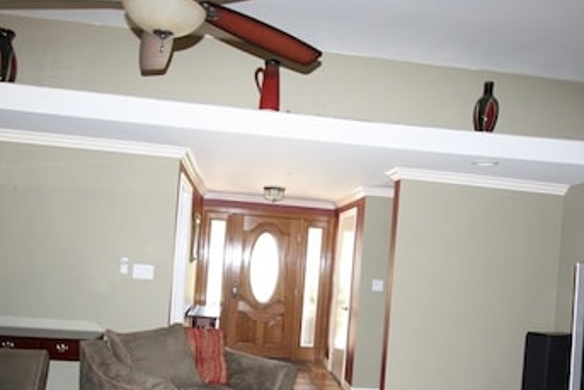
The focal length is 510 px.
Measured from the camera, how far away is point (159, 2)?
168cm

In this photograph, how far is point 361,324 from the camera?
5418 millimetres

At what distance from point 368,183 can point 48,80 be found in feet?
9.76

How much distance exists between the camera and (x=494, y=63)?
3.92 metres

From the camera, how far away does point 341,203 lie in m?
6.81

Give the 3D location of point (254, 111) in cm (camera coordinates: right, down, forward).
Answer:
(-24, -52, 338)

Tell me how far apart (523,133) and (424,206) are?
0.91 metres

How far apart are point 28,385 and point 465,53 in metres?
3.64

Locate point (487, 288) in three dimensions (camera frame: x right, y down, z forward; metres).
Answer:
(1.63, 0.79, 4.21)

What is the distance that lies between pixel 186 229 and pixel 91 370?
243 cm

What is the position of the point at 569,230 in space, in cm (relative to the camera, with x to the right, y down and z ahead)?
(227, 31, 422)

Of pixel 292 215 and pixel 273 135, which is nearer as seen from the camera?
pixel 273 135

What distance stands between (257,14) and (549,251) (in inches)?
118

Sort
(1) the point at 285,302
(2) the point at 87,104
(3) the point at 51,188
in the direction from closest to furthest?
(2) the point at 87,104
(3) the point at 51,188
(1) the point at 285,302

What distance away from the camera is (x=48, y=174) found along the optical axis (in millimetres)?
3896

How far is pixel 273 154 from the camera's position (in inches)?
160

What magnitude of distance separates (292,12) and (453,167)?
171 centimetres

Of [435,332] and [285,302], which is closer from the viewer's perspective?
[435,332]

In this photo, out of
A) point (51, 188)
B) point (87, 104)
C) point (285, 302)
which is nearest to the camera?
point (87, 104)

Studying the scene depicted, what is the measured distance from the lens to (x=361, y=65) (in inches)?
156

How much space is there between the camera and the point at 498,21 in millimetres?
3181

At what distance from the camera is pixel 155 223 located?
13.1ft

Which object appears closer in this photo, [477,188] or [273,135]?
[273,135]
